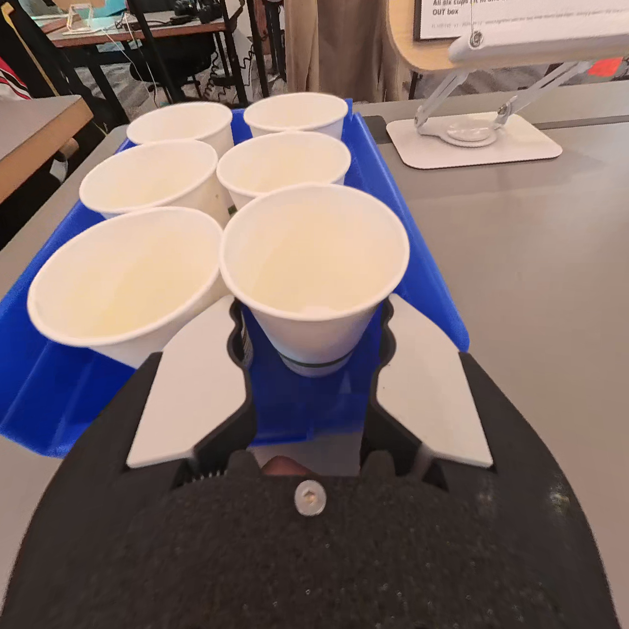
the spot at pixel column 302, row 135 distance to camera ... 194 mm
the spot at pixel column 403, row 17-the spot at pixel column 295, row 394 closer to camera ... the spot at pixel column 295, row 394
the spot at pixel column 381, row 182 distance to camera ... 186 mm
